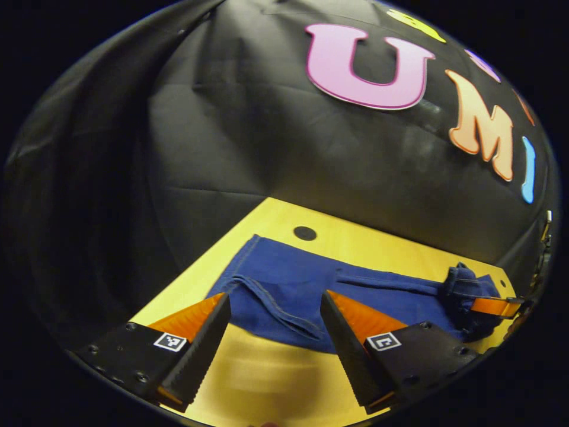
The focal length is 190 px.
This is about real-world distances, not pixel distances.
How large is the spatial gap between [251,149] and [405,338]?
0.509 metres

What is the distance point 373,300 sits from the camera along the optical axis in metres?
0.256

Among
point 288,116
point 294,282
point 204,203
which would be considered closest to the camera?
point 294,282

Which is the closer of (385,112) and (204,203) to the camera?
(385,112)

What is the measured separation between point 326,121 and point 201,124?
33.4 cm

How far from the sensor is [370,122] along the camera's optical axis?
1.166ft

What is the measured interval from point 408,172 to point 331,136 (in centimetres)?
21.2

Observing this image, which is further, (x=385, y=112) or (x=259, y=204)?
(x=259, y=204)

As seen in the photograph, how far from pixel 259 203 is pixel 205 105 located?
0.362 meters

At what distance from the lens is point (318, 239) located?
424 millimetres

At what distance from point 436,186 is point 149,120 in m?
0.857

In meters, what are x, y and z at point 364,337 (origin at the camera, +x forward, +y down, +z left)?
(0.070, 0.071, -0.042)

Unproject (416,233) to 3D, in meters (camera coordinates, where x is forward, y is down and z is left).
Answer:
(0.460, 0.064, -0.393)

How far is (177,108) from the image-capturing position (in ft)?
1.344

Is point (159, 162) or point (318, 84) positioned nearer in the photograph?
point (318, 84)

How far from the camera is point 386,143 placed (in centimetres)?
36.9

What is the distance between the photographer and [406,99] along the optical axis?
11.29 inches

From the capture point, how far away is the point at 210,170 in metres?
0.500

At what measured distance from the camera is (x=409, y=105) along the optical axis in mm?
294

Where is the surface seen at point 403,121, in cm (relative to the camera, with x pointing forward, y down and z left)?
(32.4, -24.0, -27.4)

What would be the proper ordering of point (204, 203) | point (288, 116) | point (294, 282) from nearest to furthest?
point (294, 282) < point (288, 116) < point (204, 203)

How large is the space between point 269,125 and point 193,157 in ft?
0.790

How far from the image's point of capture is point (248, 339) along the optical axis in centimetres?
17.5
